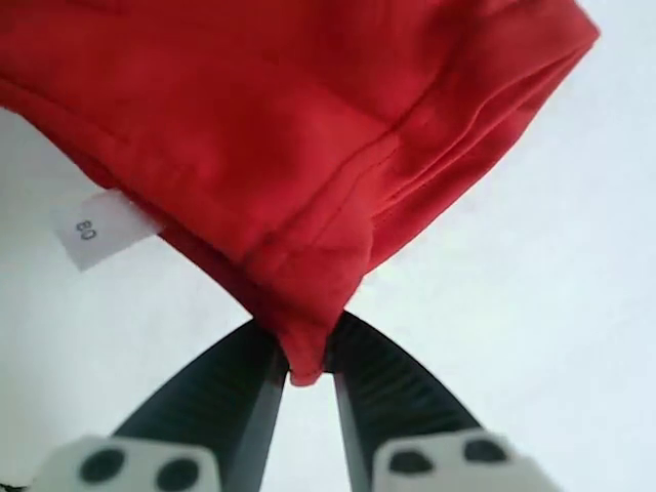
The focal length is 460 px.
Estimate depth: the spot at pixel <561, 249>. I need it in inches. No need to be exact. It's 8 inches away.
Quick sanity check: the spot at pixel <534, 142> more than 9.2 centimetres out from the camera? Yes
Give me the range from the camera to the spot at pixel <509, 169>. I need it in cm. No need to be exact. It's about 19 centimetres away.
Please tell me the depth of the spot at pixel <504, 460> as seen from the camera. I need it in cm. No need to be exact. I'd estimate 7 centimetres.
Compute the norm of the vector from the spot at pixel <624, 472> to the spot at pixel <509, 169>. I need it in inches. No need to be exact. It comes to 7 inches.
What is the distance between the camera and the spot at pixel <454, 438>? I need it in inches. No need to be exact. 3 inches.
